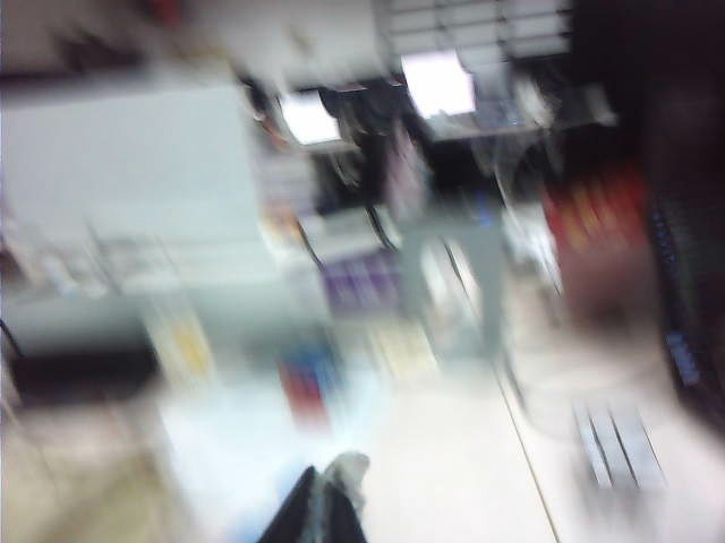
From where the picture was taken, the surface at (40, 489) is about 51.8 centimeters away.
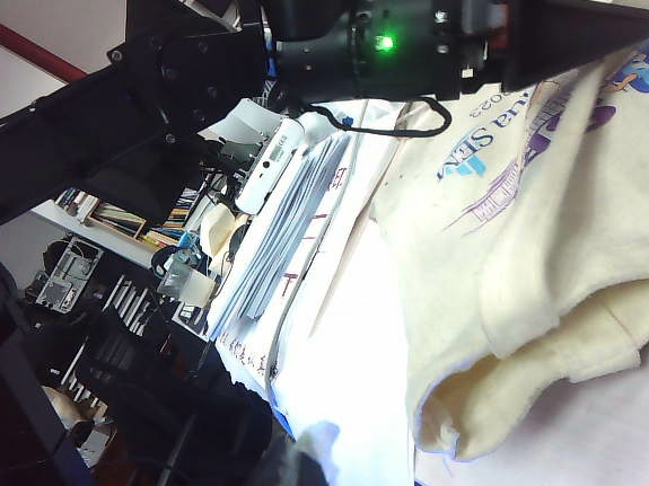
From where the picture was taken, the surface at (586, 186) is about 25.9 centimeters away.
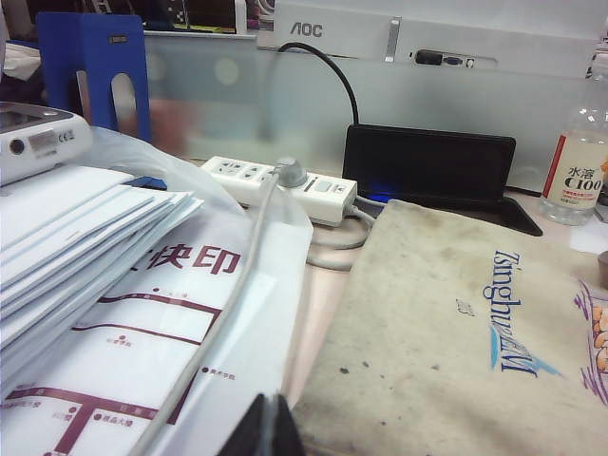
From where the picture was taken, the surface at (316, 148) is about 65.3 centimeters away.
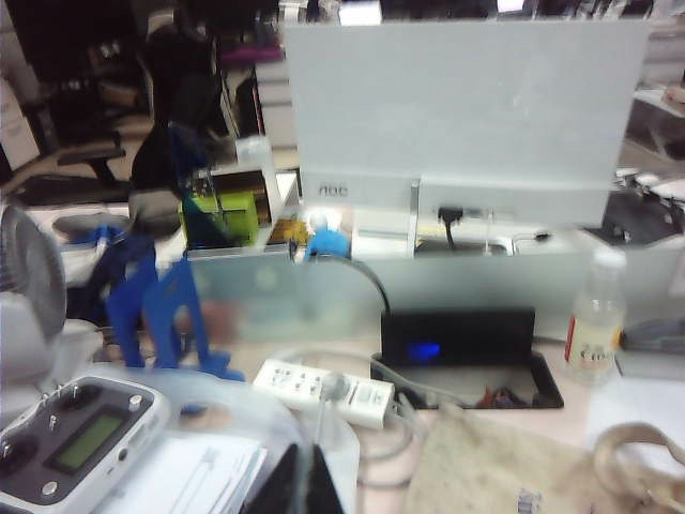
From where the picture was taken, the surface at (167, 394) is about 63.2 centimeters away.
